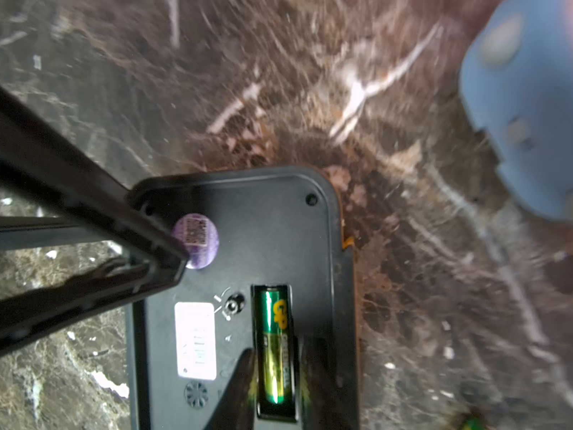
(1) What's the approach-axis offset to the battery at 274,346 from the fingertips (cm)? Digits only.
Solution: 0.6
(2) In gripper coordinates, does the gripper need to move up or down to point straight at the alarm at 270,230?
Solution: up
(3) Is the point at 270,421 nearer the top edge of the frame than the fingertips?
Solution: Nope
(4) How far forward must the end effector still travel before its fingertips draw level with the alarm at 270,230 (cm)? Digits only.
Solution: 2.6
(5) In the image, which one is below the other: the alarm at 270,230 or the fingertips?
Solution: The fingertips
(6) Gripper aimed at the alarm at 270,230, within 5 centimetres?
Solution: Yep
